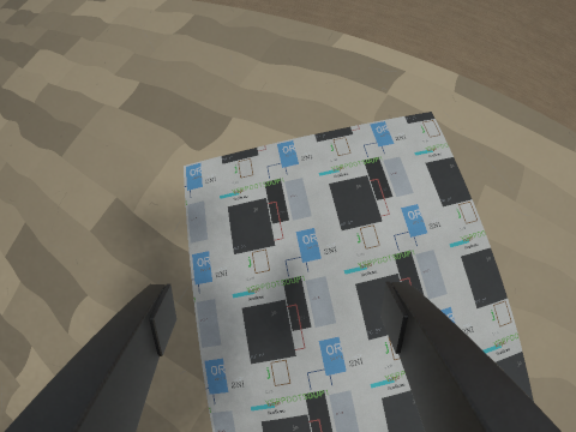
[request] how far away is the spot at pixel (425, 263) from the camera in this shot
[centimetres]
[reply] 23.2 centimetres
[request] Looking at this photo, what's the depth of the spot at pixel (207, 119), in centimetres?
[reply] 30.5 centimetres
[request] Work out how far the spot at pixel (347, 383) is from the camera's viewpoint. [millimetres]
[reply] 207 millimetres
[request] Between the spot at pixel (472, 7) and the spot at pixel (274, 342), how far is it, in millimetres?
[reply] 1758 millimetres
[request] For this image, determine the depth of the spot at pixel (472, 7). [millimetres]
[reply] 1349 millimetres
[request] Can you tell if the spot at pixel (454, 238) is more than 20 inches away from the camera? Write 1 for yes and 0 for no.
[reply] 0
